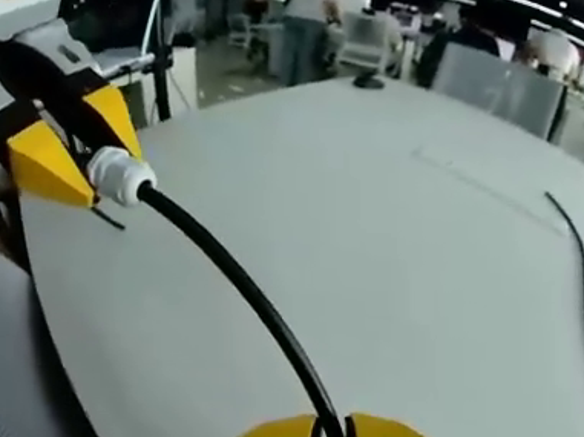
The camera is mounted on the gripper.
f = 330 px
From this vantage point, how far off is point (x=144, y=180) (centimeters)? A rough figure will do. Around 12 cm.
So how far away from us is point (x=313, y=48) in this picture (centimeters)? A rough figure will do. 325 cm.
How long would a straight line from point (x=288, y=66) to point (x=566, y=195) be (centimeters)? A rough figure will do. The distance is about 353 cm.
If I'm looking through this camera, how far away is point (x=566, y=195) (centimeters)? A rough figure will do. Roughly 49 cm from the viewpoint.
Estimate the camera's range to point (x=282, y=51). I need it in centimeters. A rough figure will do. Estimated at 355 cm.
